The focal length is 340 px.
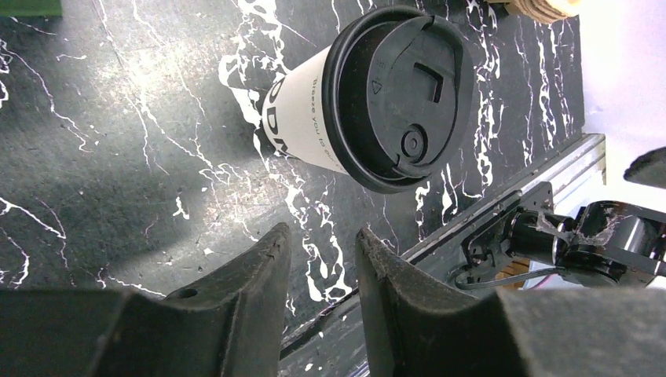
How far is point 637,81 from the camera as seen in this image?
0.501 meters

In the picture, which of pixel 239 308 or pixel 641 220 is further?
pixel 641 220

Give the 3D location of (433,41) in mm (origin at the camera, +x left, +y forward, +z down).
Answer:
(-49, 155, -69)

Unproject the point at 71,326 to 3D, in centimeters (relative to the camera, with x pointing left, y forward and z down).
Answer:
(2.4, 3.1, 1.2)

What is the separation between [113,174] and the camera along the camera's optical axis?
198 millimetres

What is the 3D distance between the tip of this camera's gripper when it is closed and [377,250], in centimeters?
4.4

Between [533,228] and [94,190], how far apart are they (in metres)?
0.434

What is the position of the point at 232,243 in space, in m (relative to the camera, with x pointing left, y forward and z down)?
(0.067, 0.243, 0.037)

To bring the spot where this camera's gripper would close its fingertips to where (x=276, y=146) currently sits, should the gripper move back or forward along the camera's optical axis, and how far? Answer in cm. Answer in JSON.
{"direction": "forward", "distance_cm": 9.9}

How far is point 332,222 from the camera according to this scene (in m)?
0.289

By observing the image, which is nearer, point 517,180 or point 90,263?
point 90,263

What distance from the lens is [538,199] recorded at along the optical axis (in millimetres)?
469

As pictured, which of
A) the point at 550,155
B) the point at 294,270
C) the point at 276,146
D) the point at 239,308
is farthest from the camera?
the point at 550,155

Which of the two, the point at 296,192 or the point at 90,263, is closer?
the point at 90,263

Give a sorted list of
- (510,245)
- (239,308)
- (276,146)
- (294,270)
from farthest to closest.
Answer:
1. (510,245)
2. (294,270)
3. (276,146)
4. (239,308)

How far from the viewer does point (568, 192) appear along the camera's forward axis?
0.531m

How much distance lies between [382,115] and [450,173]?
249mm

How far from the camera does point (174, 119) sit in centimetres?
21.3

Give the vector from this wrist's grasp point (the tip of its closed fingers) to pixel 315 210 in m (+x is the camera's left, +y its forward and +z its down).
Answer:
(0.007, 0.128, -0.003)

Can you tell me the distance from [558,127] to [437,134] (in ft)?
1.447

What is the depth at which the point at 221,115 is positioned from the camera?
22.9 centimetres

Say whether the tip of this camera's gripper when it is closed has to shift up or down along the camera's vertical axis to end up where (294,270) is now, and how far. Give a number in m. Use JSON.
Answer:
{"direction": "down", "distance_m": 0.046}

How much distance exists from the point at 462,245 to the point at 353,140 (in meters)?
0.297

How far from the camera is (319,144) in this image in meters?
0.170

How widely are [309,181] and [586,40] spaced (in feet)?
1.710

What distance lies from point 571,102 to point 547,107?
75 mm

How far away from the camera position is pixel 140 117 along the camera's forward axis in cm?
20.3
